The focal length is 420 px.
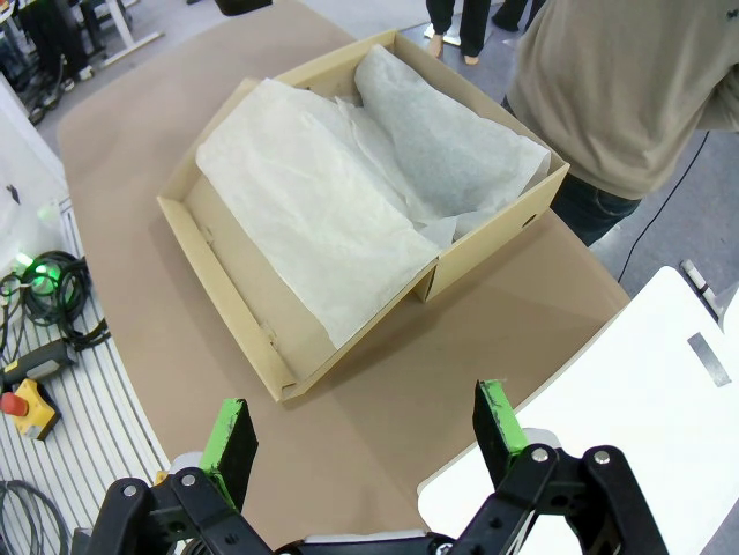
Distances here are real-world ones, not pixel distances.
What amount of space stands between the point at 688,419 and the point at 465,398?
0.767 feet

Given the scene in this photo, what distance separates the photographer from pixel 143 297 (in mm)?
552

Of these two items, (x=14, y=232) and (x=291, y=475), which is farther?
(x=14, y=232)

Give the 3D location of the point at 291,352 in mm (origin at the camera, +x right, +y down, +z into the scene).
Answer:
(-83, 71, 488)

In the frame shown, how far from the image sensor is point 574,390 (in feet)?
1.01

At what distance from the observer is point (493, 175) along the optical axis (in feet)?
1.41

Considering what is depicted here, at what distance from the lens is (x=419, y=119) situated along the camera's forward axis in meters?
0.47

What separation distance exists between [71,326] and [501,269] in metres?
0.69

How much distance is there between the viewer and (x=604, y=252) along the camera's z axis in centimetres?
108.6

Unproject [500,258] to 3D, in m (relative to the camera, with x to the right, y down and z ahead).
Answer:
(0.169, -0.040, 0.495)

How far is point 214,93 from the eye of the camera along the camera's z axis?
0.71m

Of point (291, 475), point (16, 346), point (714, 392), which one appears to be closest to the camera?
point (714, 392)

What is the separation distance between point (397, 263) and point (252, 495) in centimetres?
29.2

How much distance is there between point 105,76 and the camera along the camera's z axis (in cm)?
185.0

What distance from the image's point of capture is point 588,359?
31.3cm

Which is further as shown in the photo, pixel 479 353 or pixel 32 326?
pixel 32 326

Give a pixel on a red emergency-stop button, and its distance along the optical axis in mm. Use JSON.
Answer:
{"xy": [17, 405], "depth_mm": 503}

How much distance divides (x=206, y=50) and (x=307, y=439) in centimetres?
83.6
